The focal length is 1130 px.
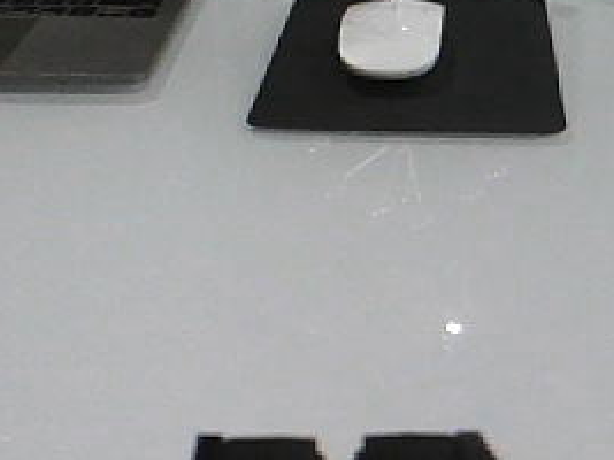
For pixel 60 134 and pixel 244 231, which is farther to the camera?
pixel 60 134

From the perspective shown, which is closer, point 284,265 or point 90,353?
point 90,353

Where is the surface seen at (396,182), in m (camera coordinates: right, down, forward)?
(0.042, -0.022, 0.527)

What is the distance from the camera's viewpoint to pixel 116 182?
535 millimetres

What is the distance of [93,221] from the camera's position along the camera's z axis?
0.504 metres

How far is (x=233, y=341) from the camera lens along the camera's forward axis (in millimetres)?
423

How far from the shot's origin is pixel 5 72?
0.632 meters

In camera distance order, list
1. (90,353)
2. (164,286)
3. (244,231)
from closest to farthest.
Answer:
(90,353) → (164,286) → (244,231)

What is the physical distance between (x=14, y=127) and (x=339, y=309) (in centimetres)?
23.8

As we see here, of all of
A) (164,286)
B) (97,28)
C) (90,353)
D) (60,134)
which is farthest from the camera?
(97,28)

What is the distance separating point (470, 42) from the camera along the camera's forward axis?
67.0cm

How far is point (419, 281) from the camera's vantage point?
454mm

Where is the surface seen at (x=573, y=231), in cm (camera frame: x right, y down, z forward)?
(11.4, 0.0, 48.3)

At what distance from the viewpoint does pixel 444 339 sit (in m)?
0.420

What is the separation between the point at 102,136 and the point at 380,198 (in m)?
0.155

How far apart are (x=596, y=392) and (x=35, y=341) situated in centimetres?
20.5

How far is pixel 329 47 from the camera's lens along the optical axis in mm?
669

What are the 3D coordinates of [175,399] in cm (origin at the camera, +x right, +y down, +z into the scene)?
(-4.6, 5.9, 39.5)

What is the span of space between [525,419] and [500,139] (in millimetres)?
212

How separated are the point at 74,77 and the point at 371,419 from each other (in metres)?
0.323

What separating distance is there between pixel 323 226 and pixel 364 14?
20.3 centimetres

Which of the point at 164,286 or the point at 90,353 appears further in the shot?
the point at 164,286

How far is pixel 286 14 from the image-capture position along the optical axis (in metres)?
0.729
